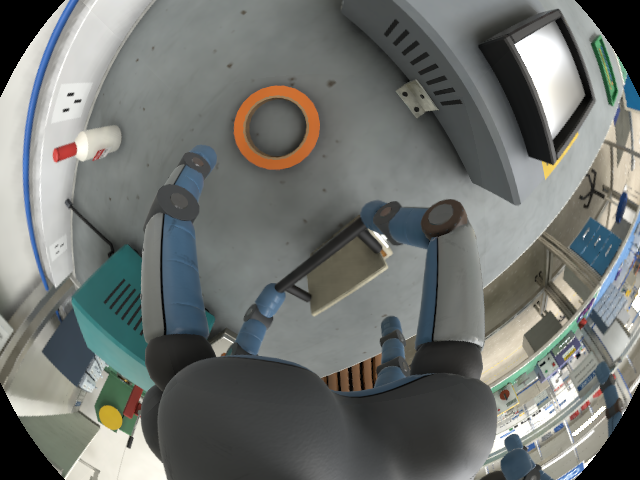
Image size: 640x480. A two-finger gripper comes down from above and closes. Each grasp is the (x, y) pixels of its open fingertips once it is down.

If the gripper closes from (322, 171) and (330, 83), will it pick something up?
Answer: No

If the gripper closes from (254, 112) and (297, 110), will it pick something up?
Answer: No

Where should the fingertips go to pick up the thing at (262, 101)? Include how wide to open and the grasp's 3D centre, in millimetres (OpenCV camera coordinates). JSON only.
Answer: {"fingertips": [[278, 112], [283, 77]], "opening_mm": 37, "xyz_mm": [-37, -139, 167]}

